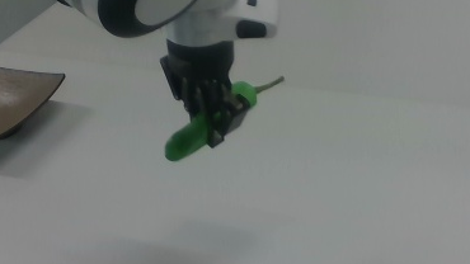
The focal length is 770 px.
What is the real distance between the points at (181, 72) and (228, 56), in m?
0.055
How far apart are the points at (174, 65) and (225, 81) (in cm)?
6.1
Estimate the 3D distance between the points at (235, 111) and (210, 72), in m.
0.053
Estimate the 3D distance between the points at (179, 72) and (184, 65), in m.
0.016
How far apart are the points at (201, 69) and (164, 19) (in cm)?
13.2
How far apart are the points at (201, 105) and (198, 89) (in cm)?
2.8
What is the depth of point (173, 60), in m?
0.846
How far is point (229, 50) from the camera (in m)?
0.843
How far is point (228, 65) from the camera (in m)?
0.855
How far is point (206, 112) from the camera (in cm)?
89.5
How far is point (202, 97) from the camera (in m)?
0.881
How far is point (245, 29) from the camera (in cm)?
80.1
